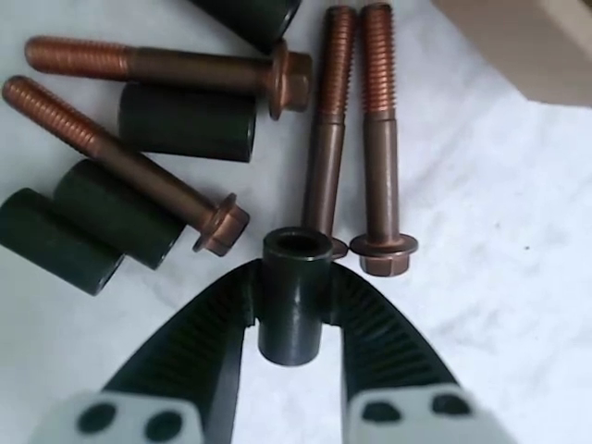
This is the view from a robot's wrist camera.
Operator: please estimate depth for the spot at (545, 166)
Report lengths in centimetres.
Robot: 13.5
Operator: With the spot at (415, 388) as zero, what's the depth of the spot at (260, 265)? Report lengths in centimetres.
Robot: 4.3
Operator: Are the camera and the black sleeve seen at (294, 314) separated by more than 20 cm?
Robot: no
Operator: Distance of the spot at (203, 94) from the lens? Report lengths in centimetres.
Robot: 11.1
